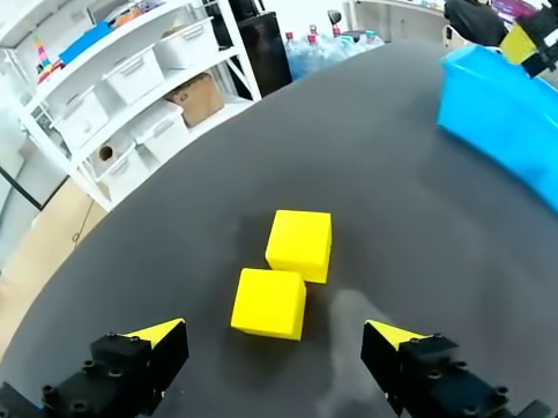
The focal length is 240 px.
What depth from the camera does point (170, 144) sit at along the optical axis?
4.151ft

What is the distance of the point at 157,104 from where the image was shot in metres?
1.34

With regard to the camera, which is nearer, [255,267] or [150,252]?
[255,267]

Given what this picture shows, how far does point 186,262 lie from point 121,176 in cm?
130.0

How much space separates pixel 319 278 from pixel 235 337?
0.199ft

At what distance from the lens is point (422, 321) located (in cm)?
10.9

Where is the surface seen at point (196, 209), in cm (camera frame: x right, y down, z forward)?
(-6.8, 0.0, 19.4)

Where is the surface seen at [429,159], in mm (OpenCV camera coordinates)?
(127, -45, 176)

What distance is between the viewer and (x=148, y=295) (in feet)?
0.51

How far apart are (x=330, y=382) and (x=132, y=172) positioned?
1.42m

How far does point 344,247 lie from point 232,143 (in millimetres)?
154

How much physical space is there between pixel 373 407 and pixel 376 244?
9.8 centimetres

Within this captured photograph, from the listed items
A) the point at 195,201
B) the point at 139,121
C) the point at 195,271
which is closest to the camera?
the point at 195,271

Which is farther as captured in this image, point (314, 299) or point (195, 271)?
point (195, 271)

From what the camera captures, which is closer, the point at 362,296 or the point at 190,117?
the point at 362,296

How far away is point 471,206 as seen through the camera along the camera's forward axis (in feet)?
0.47

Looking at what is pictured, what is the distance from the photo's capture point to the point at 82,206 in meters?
1.60

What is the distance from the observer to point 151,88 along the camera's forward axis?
102.1 cm

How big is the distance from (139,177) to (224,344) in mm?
1384

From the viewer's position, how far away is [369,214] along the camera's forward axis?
0.519ft

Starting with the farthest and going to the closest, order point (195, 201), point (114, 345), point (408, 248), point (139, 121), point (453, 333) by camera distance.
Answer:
point (139, 121), point (195, 201), point (408, 248), point (453, 333), point (114, 345)

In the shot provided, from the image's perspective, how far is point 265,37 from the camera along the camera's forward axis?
1287 millimetres

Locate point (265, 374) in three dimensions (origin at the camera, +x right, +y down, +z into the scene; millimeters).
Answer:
(-7, 90, 110)
